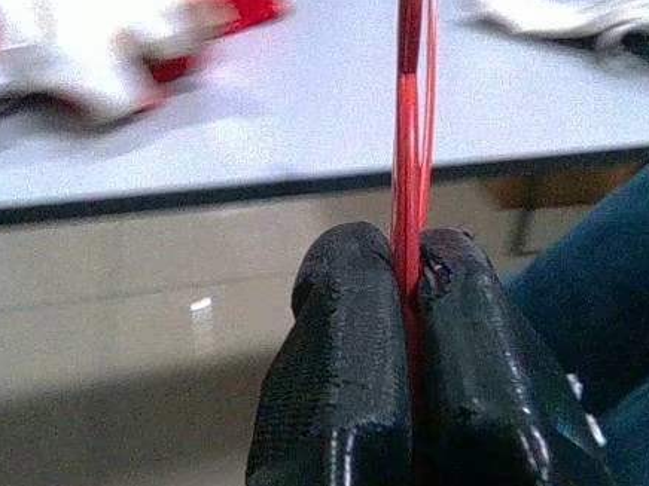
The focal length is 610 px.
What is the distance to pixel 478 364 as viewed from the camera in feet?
0.203

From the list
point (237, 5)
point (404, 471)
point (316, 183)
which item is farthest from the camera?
point (237, 5)

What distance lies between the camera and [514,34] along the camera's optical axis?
2.154 ft

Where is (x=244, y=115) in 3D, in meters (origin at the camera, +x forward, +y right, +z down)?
(0.428, -0.056, -0.091)

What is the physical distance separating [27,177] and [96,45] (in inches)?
4.07

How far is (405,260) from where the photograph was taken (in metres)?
0.080

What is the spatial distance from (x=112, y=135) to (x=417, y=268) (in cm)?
34.6

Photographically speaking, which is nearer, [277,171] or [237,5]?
[277,171]

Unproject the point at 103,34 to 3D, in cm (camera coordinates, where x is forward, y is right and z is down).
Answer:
(39.2, -14.3, -13.5)

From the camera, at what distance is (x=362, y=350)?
0.209 feet

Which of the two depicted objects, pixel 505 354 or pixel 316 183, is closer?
pixel 505 354

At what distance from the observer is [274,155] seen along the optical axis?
37.6cm

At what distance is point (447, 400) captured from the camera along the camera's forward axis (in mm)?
61

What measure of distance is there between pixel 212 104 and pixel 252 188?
128 millimetres

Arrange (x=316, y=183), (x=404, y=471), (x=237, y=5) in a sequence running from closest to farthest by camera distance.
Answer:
(x=404, y=471), (x=316, y=183), (x=237, y=5)

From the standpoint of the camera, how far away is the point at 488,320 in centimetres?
6.7

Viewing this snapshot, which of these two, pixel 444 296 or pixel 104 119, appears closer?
pixel 444 296

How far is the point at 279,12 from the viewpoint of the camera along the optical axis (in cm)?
67.3

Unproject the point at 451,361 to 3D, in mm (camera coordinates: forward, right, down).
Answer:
(63, 13, 12)

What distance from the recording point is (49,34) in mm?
384

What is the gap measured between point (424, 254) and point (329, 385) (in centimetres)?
2.8

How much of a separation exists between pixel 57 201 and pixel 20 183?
36 mm

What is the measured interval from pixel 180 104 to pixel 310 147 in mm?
115
